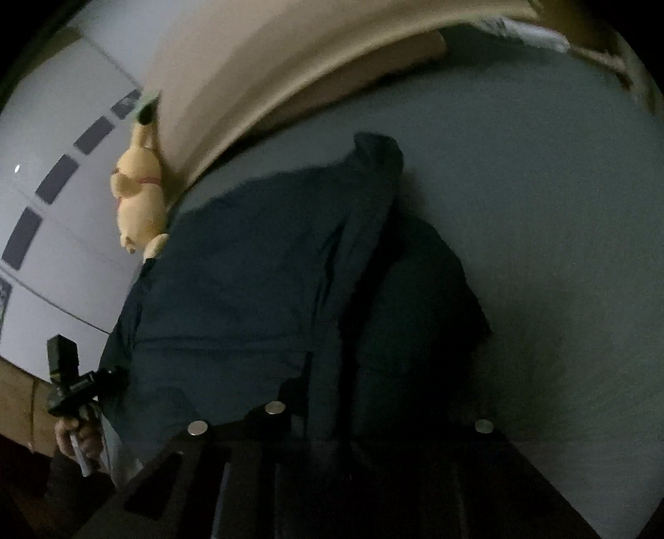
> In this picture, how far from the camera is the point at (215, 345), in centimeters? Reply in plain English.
The camera sees the point at (215, 345) at a depth of 17.1cm.
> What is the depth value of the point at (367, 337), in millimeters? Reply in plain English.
Looking through the camera, the point at (367, 337) is about 118mm away.
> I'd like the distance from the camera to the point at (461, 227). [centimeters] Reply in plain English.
In camera coordinates, the point at (461, 227) has a depth of 16.1cm.
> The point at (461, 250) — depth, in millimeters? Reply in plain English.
The estimated depth of the point at (461, 250) from the camera is 154mm.
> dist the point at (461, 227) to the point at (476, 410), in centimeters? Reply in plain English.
The straight-line distance between the point at (461, 227) and the point at (476, 410) is 12.1cm.
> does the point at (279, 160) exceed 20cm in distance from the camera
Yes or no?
yes
